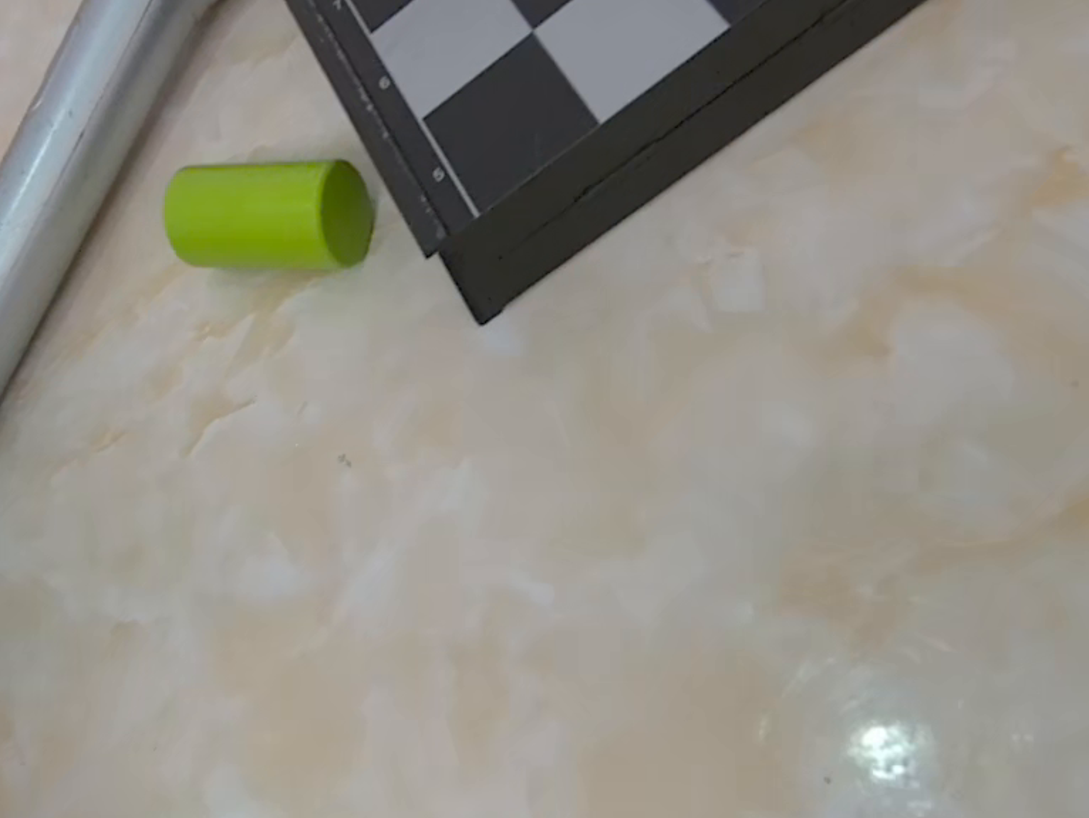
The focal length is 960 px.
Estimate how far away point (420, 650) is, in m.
0.247
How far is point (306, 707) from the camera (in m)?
0.254
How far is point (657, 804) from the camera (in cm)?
21.2
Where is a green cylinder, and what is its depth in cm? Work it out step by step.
Position in the image: (248, 216)
Edges: (165, 215), (371, 215)
Size in pixels = 371 − 165 = 206 px
Physical size ≈ 6.3 cm
Distance = focal length × physical size ÷ size in pixels = 960 × 6.3 ÷ 206 = 29.4 cm
